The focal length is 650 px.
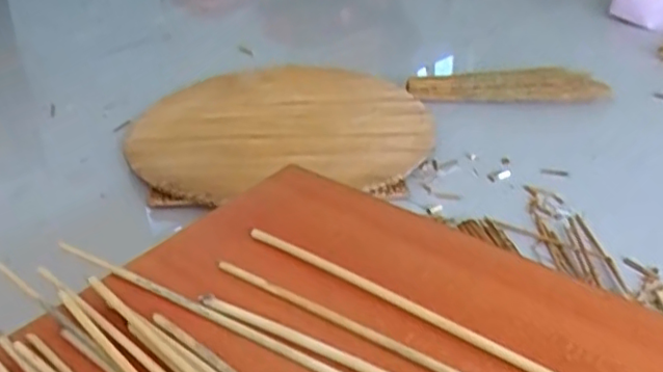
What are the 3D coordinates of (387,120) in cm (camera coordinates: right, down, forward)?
(10.8, -12.8, 126.9)

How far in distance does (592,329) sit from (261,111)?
91.1 centimetres

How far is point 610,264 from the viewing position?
0.908 m

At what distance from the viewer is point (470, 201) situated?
108.2 centimetres

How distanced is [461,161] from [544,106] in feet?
0.998

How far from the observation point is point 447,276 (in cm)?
56.0

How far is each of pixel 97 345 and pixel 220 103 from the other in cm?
87.6

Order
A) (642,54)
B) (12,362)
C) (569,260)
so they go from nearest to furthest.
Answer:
(12,362) → (569,260) → (642,54)

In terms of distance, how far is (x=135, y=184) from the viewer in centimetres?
117.6

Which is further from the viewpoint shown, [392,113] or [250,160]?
[392,113]

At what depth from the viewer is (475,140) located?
4.017ft

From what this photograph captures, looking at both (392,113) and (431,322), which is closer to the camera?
(431,322)

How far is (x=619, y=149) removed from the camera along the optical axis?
118.6 centimetres

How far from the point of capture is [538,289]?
0.538 m

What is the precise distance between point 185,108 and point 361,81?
39.9cm

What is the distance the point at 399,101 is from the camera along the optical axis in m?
1.342

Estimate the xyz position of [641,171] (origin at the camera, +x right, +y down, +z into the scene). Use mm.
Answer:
(530, -24, 1115)

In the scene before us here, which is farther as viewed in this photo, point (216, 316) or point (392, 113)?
point (392, 113)

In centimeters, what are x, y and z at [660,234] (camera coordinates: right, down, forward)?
(49.1, 7.2, 97.5)

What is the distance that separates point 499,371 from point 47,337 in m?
0.345

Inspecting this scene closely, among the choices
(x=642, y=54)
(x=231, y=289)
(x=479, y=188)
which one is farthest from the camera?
(x=642, y=54)

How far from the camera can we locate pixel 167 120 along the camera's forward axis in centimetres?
124.6

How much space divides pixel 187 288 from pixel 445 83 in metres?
0.950
